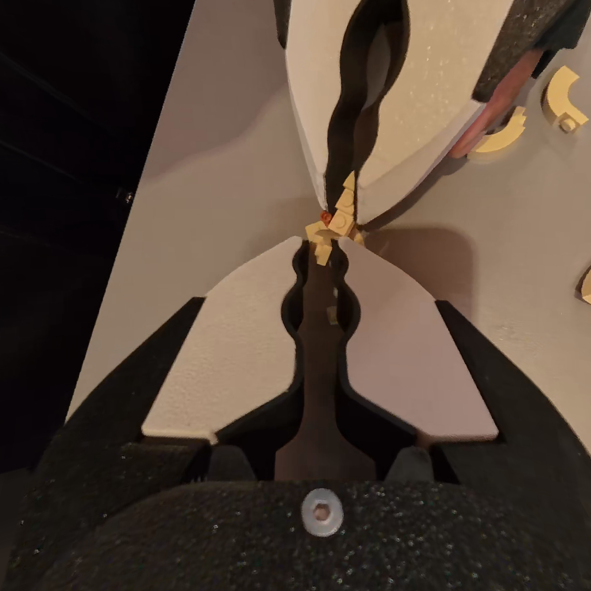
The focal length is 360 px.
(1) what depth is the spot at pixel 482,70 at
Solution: 81 mm
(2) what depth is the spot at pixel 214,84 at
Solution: 200 mm
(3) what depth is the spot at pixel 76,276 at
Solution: 214 mm
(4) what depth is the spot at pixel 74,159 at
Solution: 193 mm
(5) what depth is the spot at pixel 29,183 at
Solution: 178 mm
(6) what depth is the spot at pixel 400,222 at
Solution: 152 mm
